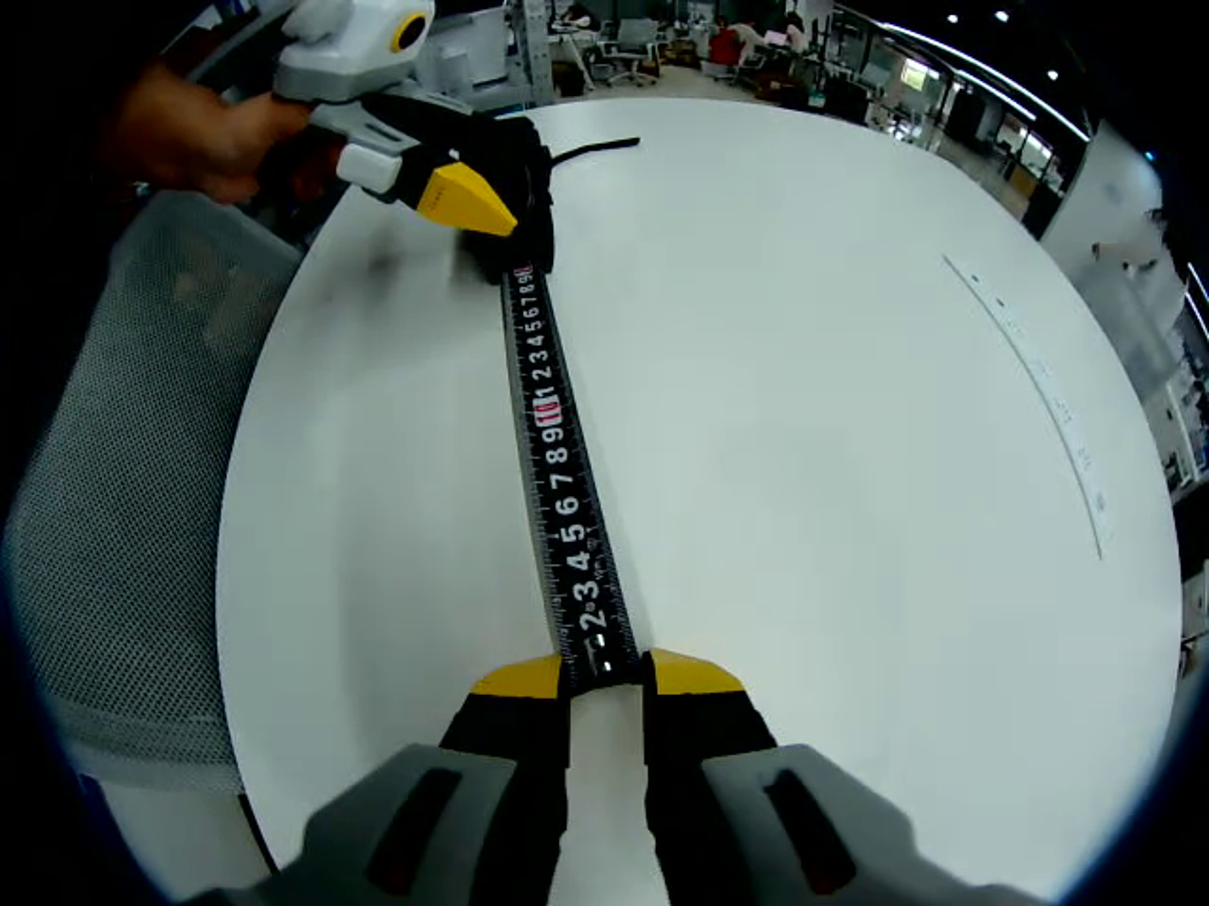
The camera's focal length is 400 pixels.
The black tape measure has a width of 2 cm.
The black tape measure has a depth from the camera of 12 cm.
